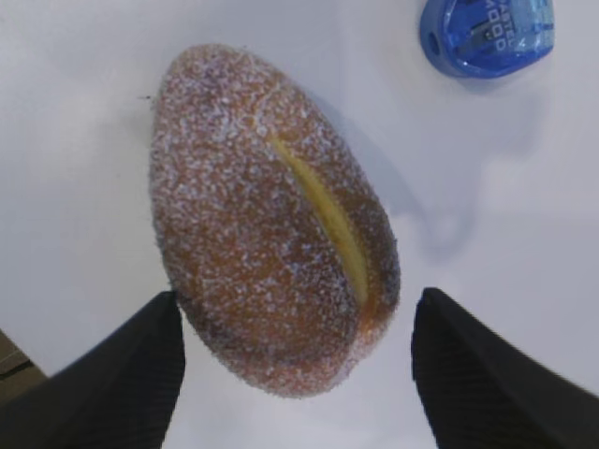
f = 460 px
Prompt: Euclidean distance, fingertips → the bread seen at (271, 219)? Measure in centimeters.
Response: around 2.5 centimeters

